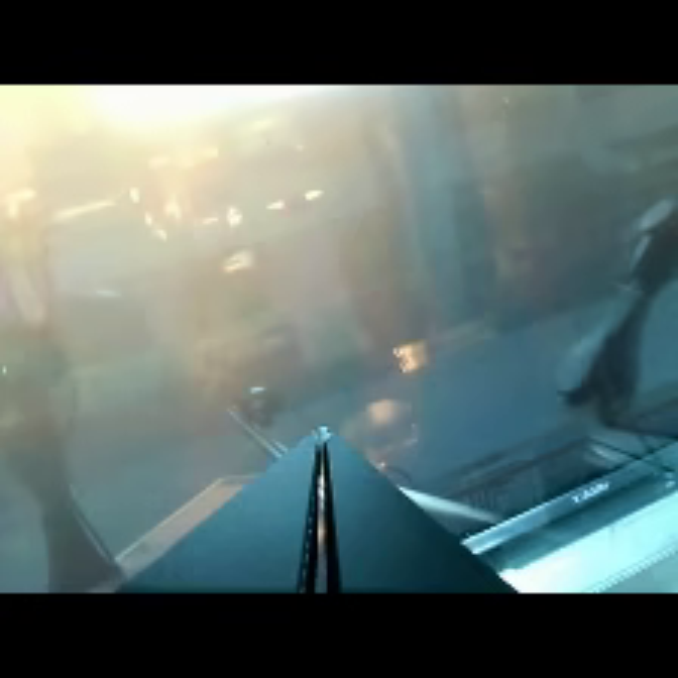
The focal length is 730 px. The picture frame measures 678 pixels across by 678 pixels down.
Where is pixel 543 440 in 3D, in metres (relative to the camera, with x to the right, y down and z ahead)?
(0.143, 0.057, 0.458)

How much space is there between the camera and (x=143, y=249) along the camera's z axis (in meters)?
0.352

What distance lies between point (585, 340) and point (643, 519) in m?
0.130

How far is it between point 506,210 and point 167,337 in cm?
20.7

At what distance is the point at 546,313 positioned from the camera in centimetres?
44.3

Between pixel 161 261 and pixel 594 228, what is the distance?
0.263 meters

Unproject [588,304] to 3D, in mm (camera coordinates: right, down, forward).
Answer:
(170, -29, 453)

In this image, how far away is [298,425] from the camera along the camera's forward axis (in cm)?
39.5

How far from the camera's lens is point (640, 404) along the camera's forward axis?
483mm

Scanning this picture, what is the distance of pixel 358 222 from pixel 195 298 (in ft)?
0.317

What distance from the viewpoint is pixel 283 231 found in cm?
37.5

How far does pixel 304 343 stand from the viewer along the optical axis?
389mm

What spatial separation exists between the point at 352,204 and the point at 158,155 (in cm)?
10.3

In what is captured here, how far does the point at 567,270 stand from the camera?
44.3cm

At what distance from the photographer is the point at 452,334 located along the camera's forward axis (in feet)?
1.381

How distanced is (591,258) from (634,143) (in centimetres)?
7.4

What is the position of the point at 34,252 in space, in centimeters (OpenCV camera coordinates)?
(-13.0, -4.5, 33.5)

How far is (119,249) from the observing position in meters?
0.348
